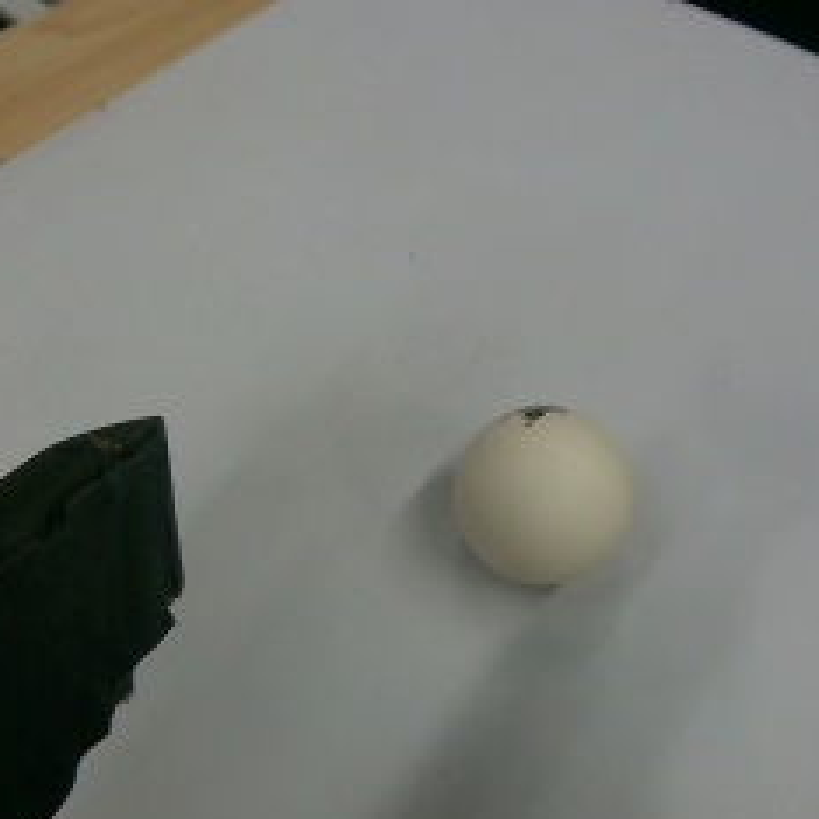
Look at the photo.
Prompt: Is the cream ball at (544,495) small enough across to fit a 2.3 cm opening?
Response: No.

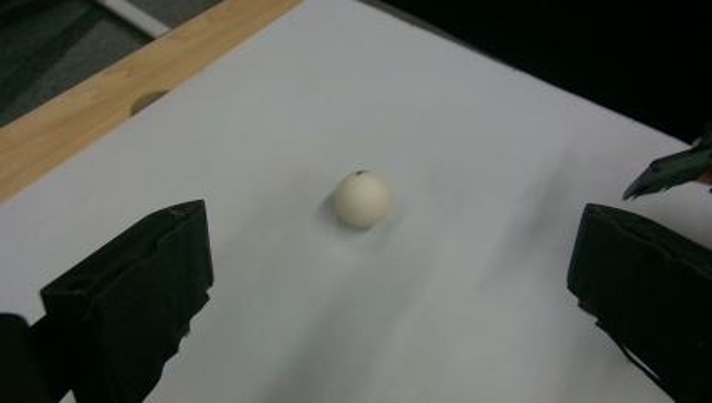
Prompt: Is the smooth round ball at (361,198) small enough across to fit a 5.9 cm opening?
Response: Yes.

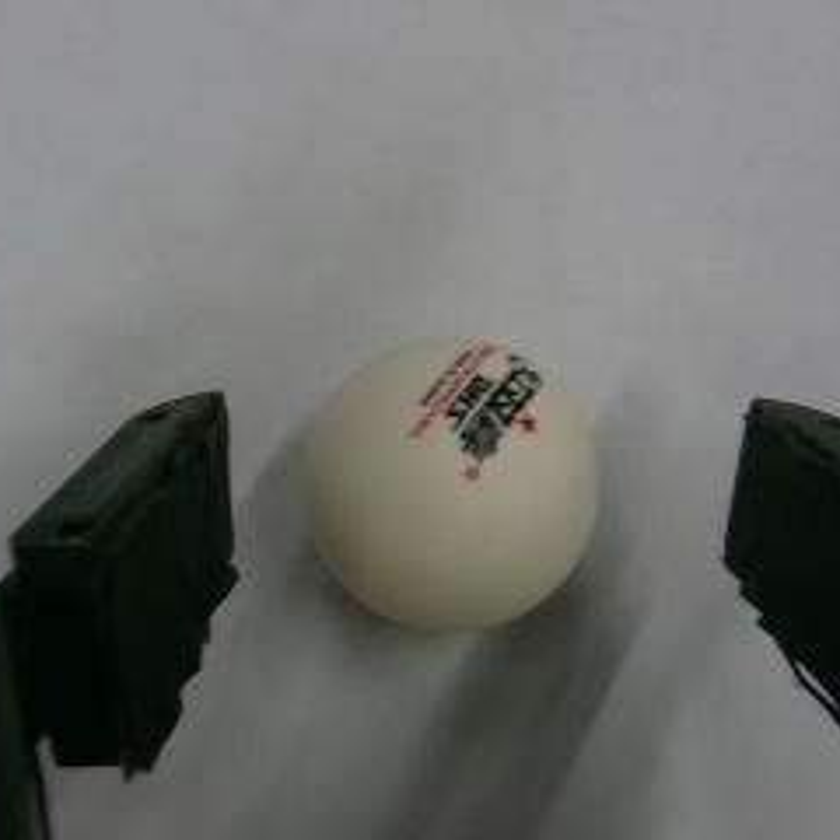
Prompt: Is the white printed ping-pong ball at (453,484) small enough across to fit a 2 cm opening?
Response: No.

